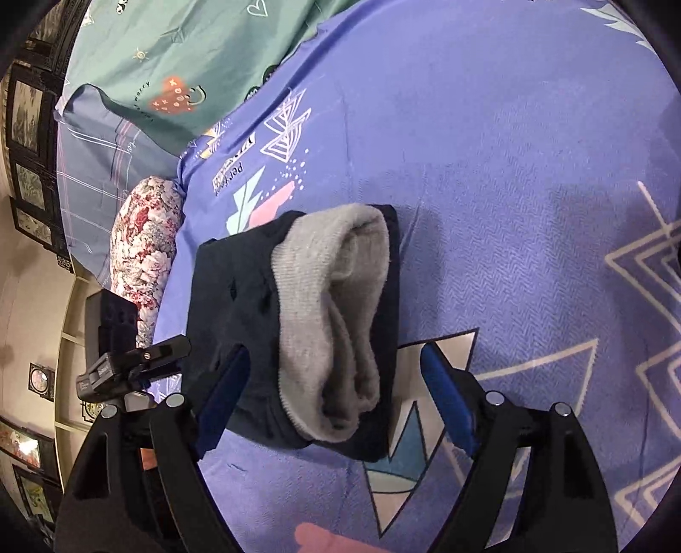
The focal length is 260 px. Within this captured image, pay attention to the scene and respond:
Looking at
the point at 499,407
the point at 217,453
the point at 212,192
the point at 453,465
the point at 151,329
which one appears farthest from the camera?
the point at 151,329

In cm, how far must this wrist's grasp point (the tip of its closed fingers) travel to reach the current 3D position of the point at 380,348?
2.1

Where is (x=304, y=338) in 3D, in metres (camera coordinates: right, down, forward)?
(-0.013, 0.025, 0.104)

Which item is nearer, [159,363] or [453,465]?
[453,465]

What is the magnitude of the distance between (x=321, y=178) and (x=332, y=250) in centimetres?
16.4

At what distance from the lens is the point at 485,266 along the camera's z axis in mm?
116

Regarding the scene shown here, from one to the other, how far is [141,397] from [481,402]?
29.6cm

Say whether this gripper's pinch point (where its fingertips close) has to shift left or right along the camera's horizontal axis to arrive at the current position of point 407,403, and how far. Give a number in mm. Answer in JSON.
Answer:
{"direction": "right", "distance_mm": 34}

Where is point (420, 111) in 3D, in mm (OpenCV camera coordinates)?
(70, -139, 179)

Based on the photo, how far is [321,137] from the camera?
0.884 feet

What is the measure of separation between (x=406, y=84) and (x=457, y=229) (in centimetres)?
17.5

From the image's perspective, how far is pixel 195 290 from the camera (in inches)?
9.10

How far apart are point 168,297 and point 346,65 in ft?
2.05

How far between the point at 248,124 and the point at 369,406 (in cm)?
54.7

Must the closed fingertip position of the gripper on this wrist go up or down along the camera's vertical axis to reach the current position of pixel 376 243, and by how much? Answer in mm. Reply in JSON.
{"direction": "up", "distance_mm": 53}

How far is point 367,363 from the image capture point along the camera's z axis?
0.358 feet

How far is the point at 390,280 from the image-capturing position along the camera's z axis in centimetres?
14.4

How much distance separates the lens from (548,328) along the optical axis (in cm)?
8.5

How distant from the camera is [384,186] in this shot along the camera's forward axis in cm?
18.2

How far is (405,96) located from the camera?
196 millimetres

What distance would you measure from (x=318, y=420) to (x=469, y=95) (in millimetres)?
234

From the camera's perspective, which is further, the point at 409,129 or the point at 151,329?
the point at 151,329

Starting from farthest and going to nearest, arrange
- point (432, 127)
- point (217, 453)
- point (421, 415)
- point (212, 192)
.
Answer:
point (212, 192) > point (217, 453) > point (432, 127) > point (421, 415)

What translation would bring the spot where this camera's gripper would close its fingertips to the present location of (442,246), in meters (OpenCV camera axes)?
(0.057, -0.054, 0.008)

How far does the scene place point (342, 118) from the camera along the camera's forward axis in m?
0.25

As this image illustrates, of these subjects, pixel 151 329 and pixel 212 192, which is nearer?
pixel 212 192

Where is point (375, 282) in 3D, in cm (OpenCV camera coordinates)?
(1.8, 0.2, 12.1)
